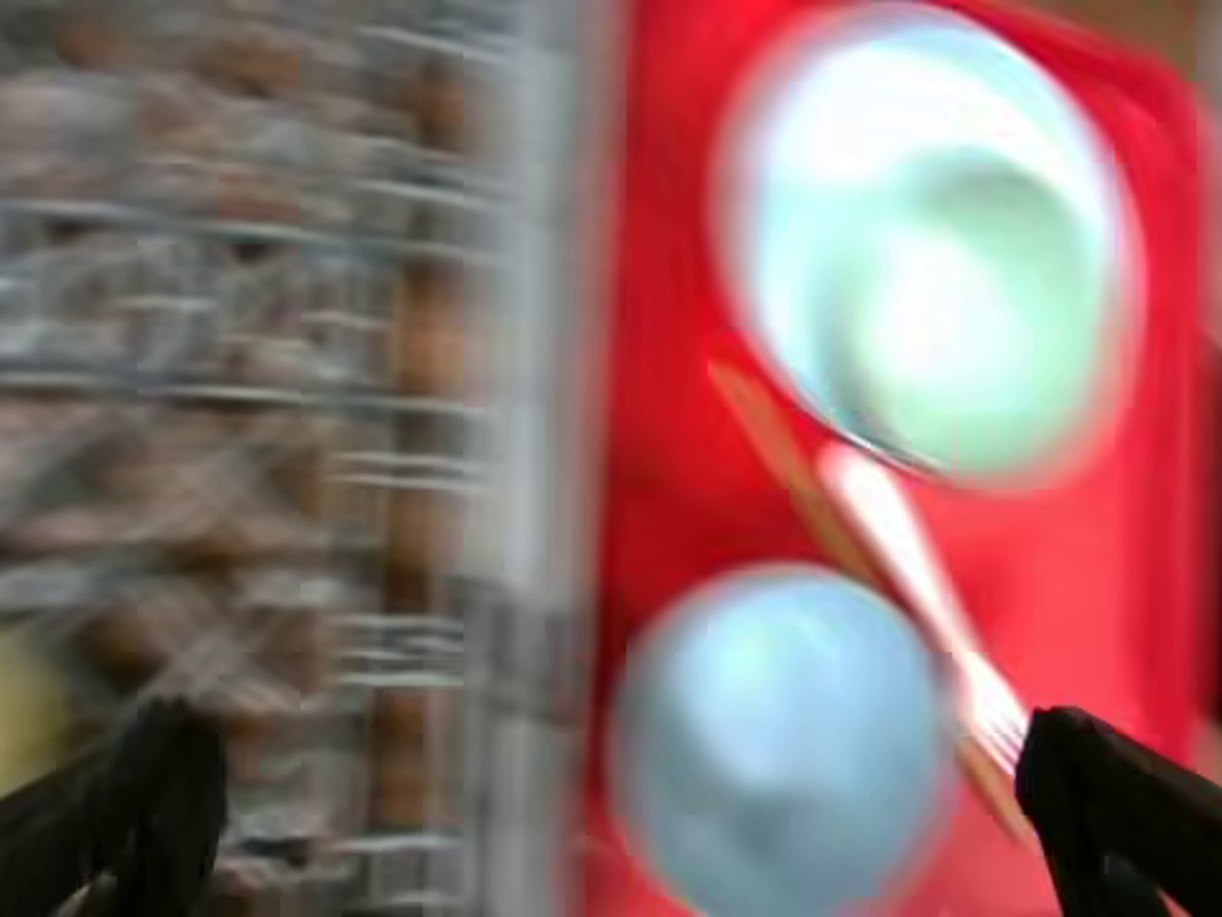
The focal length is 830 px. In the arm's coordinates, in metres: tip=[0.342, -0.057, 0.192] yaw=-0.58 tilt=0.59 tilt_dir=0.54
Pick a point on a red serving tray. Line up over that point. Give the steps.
Red serving tray: at (1080, 559)
Spot straight below the gripper: (463, 594)
Offset right in the image ≈ 0.274 m
Offset up in the image ≈ 0.011 m
Image right, in the arm's axes = (cos(yaw), sin(yaw)) = (cos(-0.58), sin(-0.58)) = (0.836, -0.548)
Image up, in the arm's axes = (-sin(yaw), cos(yaw)) = (0.548, 0.836)
Move = offset right × image right + offset up × image up = 0.274 × (0.836, -0.548) + 0.011 × (0.548, 0.836) = (0.235, -0.141) m
Target = tip + move = (0.342, -0.057) + (0.235, -0.141) = (0.577, -0.198) m
Distance to move = √(0.235² + (-0.141)²) = 0.274 m
Lined up before moving (within 0.02 m)? 0.274 ≥ 0.02, so no
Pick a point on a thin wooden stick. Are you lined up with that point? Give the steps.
Thin wooden stick: at (747, 398)
Spot straight below the gripper: (463, 594)
Offset right in the image ≈ 0.108 m
Offset up in the image ≈ 0.074 m
Image right, in the arm's axes = (cos(yaw), sin(yaw)) = (cos(-0.58), sin(-0.58)) = (0.836, -0.548)
Image up, in the arm's axes = (-sin(yaw), cos(yaw)) = (0.548, 0.836)
Move = offset right × image right + offset up × image up = 0.108 × (0.836, -0.548) + 0.074 × (0.548, 0.836) = (0.131, 0.003) m
Target = tip + move = (0.342, -0.057) + (0.131, 0.003) = (0.473, -0.054) m
Distance to move = √(0.131² + 0.003²) = 0.131 m
Lined up (within 0.02 m)? 0.131 ≥ 0.02, so no
